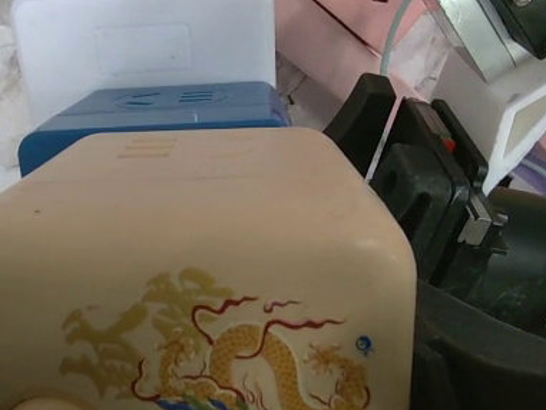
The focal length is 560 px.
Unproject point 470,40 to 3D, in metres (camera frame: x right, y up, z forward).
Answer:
(0.056, 0.047, 0.162)

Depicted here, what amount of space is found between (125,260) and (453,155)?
14.4cm

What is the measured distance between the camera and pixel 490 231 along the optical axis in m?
0.161

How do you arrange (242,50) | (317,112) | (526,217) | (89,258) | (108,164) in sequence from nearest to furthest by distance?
(89,258) → (108,164) → (242,50) → (526,217) → (317,112)

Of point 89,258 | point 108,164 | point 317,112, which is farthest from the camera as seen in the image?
point 317,112

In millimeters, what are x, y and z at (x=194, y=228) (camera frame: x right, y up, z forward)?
(-9, -3, 63)

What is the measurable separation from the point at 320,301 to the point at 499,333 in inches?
1.23

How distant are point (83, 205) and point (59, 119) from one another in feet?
0.222

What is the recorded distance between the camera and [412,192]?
15.6 centimetres

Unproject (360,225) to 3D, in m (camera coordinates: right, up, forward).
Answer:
(0.010, -0.002, 0.065)

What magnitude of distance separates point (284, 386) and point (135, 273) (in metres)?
0.033

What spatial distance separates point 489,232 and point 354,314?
0.359ft

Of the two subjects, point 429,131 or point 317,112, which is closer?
point 429,131

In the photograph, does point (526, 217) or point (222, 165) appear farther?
point (526, 217)

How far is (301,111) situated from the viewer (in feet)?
1.047

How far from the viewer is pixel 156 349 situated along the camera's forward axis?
68 millimetres

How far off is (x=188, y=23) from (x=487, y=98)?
0.093 metres

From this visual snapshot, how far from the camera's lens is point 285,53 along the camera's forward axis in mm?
278

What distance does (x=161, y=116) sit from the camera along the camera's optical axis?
0.123m

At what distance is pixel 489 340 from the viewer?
79 millimetres

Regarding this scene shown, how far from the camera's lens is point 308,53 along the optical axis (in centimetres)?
27.4

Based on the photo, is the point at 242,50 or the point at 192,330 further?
the point at 242,50

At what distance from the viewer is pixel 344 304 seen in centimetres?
6.4
